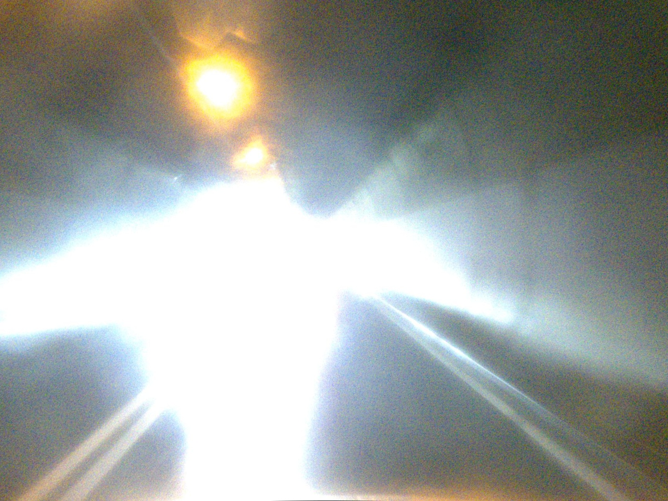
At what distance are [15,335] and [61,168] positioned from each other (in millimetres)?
7313

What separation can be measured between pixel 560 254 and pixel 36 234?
42.7 ft

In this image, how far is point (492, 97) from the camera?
1209 centimetres

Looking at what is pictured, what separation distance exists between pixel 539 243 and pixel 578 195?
5.72 ft

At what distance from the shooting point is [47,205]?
17048 mm

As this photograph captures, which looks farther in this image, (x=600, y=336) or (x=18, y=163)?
(x=18, y=163)

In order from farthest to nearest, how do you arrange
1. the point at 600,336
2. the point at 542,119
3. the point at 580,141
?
the point at 542,119, the point at 580,141, the point at 600,336

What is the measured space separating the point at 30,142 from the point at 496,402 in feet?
41.4

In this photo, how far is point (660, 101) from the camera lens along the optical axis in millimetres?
6871

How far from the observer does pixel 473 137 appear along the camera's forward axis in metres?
14.3

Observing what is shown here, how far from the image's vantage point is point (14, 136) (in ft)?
49.4

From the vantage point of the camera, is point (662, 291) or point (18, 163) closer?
point (662, 291)

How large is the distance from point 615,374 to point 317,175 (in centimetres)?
2744

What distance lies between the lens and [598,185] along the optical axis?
855 centimetres

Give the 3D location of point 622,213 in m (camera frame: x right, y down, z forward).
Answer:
(3.33, -0.40, 7.83)

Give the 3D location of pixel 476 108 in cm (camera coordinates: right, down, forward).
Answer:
(278, -264, 1319)

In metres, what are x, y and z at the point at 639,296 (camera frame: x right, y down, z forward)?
(3.32, 0.48, 7.39)

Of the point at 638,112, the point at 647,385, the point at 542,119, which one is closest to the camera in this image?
the point at 647,385

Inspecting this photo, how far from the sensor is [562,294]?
31.9 feet

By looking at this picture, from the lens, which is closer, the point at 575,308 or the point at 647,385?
the point at 647,385

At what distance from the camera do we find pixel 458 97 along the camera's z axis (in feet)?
47.2

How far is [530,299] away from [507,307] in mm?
1023

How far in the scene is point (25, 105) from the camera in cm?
1449
